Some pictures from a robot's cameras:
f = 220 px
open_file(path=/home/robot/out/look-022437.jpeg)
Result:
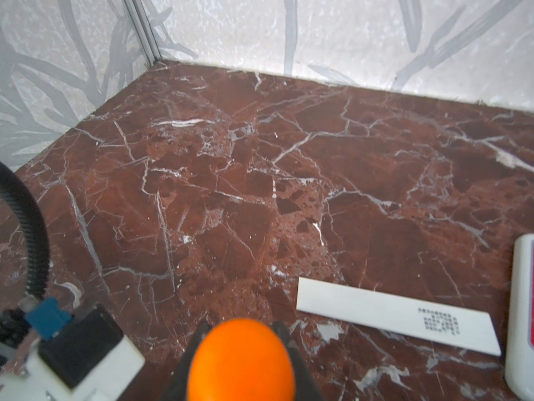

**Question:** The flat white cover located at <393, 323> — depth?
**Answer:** 0.207 m

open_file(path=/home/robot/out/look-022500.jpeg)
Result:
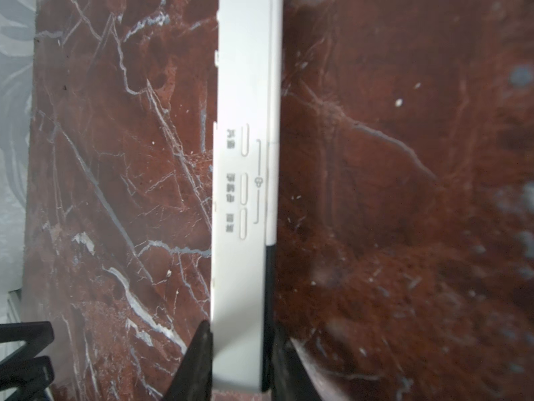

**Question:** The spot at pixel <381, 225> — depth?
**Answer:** 0.086 m

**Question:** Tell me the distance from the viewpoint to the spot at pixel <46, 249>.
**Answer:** 0.263 m

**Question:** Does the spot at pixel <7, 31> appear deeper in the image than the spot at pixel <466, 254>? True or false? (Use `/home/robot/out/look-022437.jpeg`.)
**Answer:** true

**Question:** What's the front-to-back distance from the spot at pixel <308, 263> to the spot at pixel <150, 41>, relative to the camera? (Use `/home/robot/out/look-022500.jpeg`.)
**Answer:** 0.049 m

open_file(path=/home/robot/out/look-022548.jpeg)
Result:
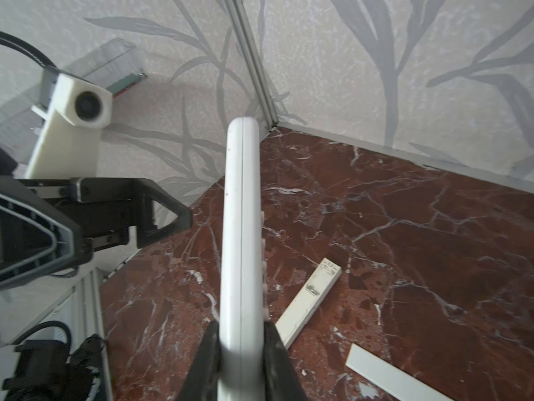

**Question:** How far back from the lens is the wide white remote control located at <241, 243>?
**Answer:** 0.084 m

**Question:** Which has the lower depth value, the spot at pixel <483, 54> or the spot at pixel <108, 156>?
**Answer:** the spot at pixel <483, 54>

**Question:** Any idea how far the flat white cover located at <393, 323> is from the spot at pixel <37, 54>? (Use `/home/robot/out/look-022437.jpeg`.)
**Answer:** 0.690 m

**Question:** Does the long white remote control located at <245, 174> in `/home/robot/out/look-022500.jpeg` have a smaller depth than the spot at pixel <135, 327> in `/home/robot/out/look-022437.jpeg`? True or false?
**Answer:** true

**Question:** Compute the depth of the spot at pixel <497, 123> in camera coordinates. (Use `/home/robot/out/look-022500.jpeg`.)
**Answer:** 0.073 m

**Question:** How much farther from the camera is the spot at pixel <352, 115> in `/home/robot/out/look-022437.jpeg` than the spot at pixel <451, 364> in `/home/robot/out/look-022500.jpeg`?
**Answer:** 0.297 m

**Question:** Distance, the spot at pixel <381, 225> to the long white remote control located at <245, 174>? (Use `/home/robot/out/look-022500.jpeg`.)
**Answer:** 0.052 m

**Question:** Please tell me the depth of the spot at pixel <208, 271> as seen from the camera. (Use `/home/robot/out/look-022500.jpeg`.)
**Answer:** 0.126 m

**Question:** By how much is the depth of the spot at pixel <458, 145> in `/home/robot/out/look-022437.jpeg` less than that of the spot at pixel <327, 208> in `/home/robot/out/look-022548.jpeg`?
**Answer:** 0.166 m

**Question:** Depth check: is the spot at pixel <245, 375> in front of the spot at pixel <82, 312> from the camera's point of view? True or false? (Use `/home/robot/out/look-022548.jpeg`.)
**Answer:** true

